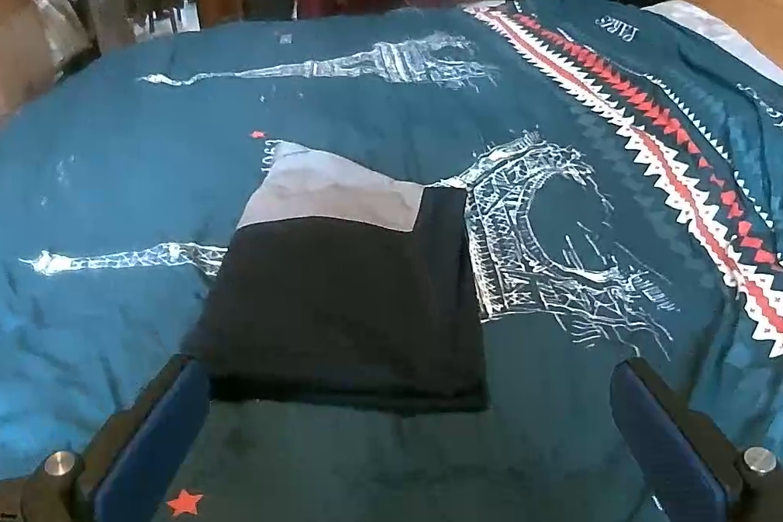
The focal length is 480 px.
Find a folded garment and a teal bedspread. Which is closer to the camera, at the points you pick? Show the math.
Folded garment: at (346, 289), depth ≈ 43.5 cm
Teal bedspread: at (121, 140), depth ≈ 70.1 cm
Comparison: 43.5 < 70.1
Closer: folded garment
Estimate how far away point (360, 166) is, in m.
0.645
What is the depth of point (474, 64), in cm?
91.5
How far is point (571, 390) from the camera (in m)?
0.367
